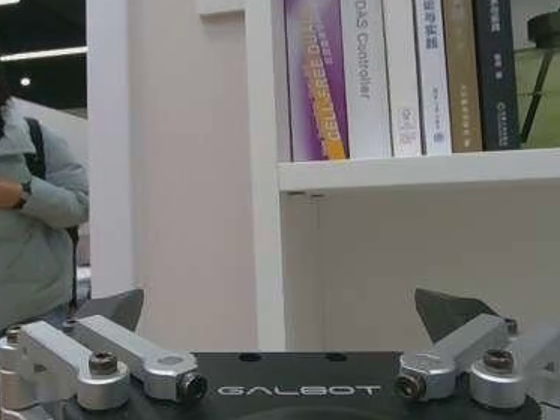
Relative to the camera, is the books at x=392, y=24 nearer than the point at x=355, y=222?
yes
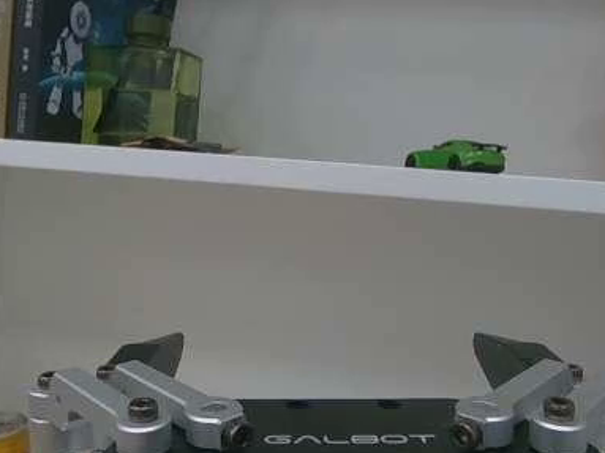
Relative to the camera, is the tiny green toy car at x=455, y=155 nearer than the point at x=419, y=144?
yes
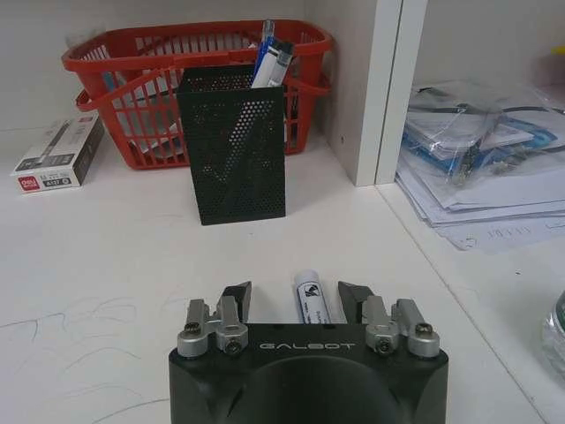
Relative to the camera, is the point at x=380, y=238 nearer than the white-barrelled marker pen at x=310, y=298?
no
